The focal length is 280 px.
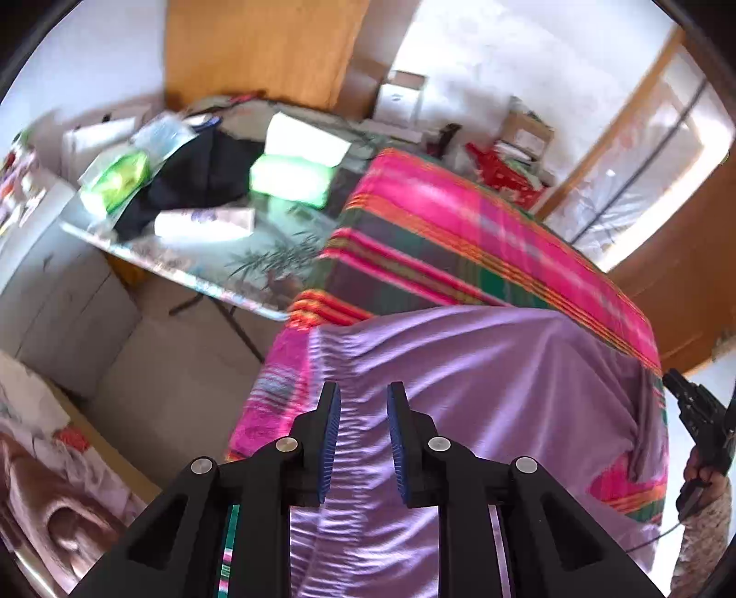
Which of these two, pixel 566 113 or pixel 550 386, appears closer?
pixel 550 386

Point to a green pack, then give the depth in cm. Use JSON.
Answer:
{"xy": [289, 180], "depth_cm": 40.0}

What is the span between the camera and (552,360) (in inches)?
9.77

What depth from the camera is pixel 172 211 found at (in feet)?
1.07

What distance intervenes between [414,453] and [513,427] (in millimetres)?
171

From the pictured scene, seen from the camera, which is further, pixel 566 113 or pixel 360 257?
pixel 566 113

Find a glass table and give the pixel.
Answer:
(194, 270)

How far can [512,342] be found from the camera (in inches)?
9.42

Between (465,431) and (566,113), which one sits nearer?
(465,431)

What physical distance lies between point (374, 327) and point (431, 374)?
0.06m

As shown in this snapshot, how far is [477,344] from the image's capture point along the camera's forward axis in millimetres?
223

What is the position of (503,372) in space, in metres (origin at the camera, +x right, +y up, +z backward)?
(0.118, -0.049, -0.221)

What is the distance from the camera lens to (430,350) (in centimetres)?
20.8

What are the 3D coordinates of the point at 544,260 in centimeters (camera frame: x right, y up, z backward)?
(26.2, 8.3, -35.3)

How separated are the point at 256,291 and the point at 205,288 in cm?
7.3

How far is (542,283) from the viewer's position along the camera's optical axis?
0.32 metres

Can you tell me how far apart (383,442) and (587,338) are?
300 millimetres

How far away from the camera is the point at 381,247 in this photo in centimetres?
26.0

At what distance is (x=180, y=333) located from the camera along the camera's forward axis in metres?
0.81

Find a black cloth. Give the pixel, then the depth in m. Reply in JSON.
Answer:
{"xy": [203, 175], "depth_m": 0.380}

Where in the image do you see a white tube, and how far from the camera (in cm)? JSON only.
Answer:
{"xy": [203, 223], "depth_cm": 34.3}

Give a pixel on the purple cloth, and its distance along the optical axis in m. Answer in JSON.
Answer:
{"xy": [482, 392], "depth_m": 0.206}
